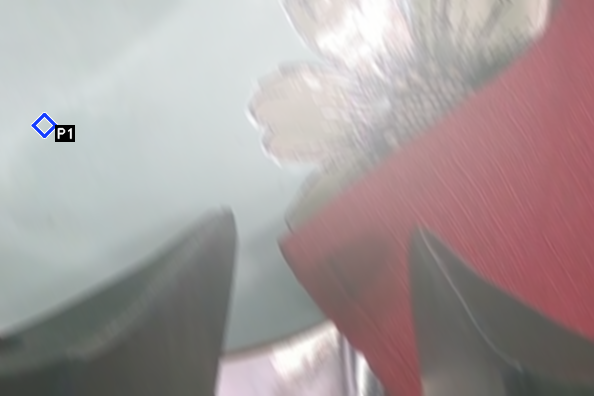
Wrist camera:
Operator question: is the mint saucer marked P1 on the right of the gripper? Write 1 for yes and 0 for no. 0
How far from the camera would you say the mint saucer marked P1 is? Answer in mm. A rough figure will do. 153 mm.
